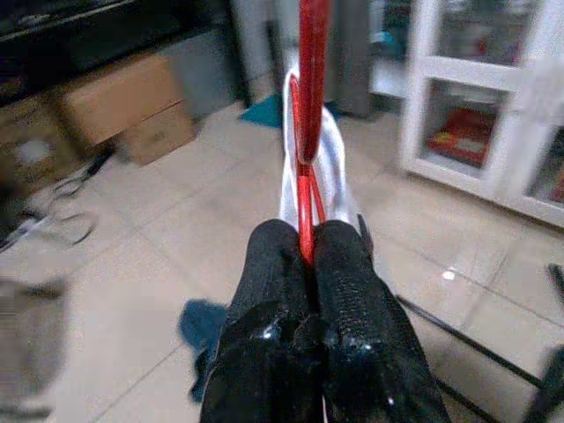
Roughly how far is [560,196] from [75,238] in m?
1.626

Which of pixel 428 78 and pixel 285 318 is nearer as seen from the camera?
pixel 285 318

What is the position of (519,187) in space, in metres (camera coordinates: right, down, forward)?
(0.680, -0.058, 1.009)

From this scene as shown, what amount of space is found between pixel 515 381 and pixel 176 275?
0.947m

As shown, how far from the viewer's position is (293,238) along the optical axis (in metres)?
0.088

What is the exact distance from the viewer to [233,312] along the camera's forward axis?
0.223 ft

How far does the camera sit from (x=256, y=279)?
71 millimetres

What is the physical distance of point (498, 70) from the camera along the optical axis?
898 mm

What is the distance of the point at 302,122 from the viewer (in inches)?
2.98

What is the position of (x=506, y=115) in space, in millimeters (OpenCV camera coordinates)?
(596, -246, 937)

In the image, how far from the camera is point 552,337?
33.09 inches

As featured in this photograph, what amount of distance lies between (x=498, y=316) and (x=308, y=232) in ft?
3.297

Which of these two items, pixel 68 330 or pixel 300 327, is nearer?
pixel 300 327

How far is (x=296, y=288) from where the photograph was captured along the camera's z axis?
0.230 feet

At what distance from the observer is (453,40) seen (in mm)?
1004

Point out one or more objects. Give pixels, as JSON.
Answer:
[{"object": "thin red hanger", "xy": [309, 98]}]

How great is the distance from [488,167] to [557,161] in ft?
0.542

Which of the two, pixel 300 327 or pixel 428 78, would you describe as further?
pixel 428 78
